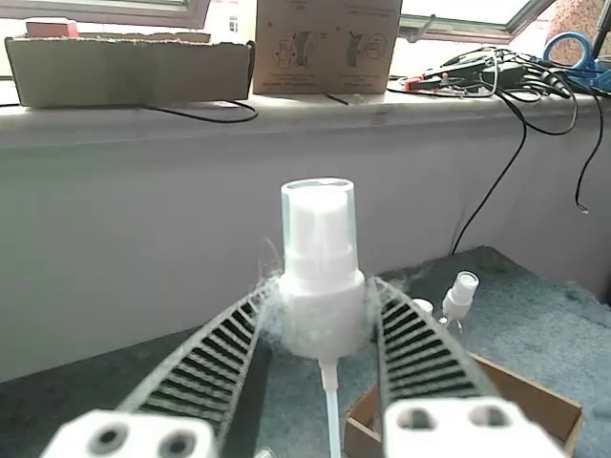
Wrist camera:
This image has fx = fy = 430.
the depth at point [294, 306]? I'd estimate 10.7 cm.
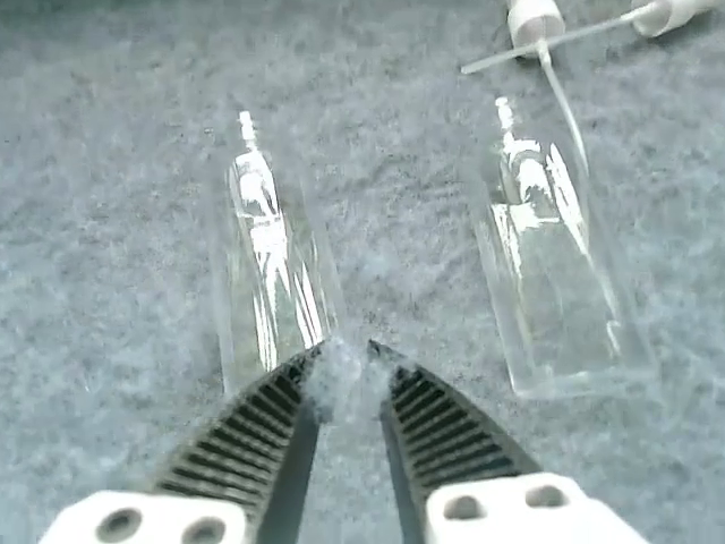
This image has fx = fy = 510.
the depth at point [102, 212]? I'd estimate 22.0 cm.
